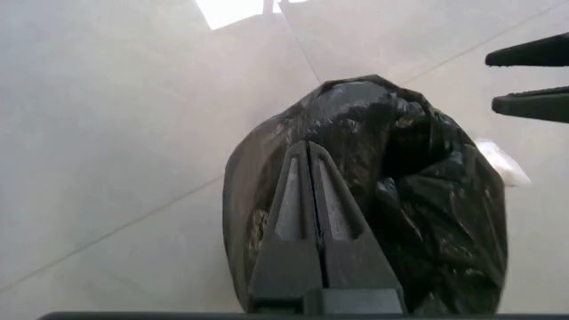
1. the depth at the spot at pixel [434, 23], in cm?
65.5cm.
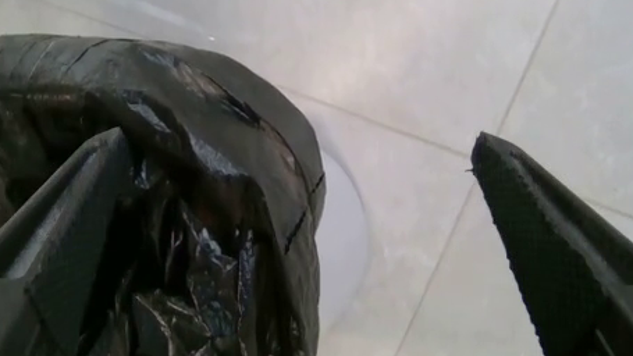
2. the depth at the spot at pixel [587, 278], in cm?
10.3cm.
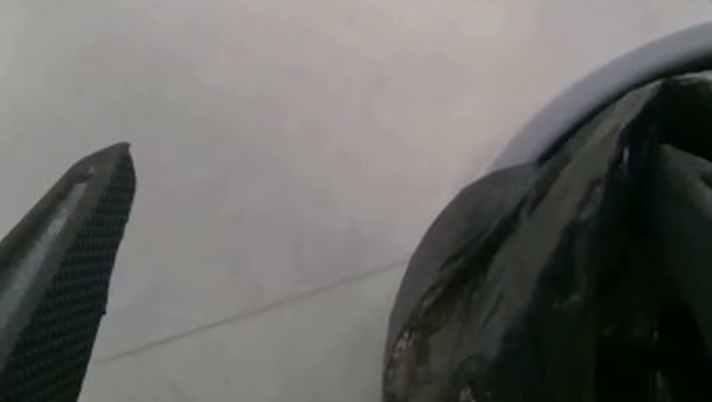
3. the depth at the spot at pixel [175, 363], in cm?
44.7cm.
